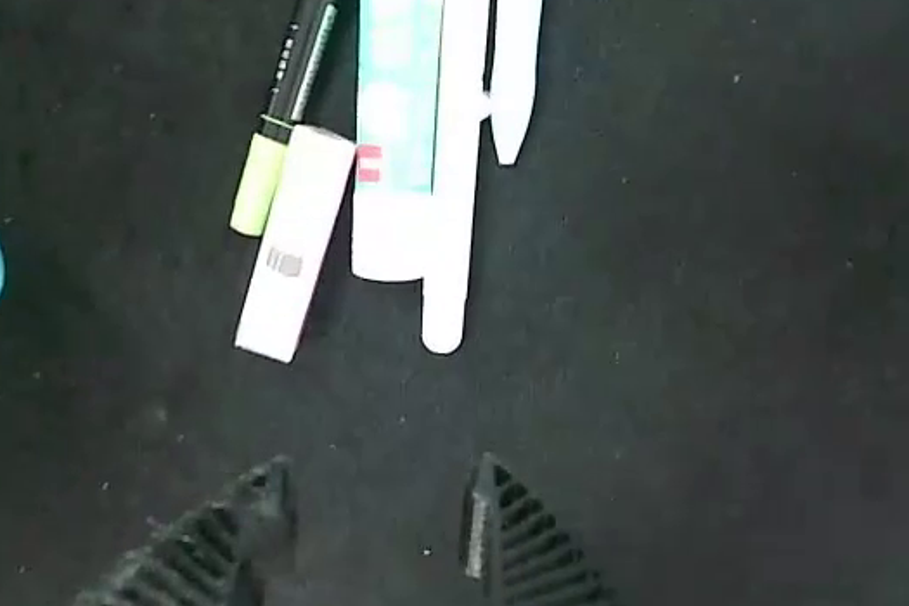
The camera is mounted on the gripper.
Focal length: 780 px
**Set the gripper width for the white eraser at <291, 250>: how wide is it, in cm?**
Somewhere near 1.7 cm.

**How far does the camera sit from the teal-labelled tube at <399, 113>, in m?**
Close to 0.202 m.

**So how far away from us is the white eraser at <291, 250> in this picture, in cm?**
About 21.0 cm.

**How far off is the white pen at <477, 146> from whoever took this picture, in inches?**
It's 8.3 in away.

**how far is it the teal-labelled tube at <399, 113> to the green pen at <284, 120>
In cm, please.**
That's roughly 3.0 cm.

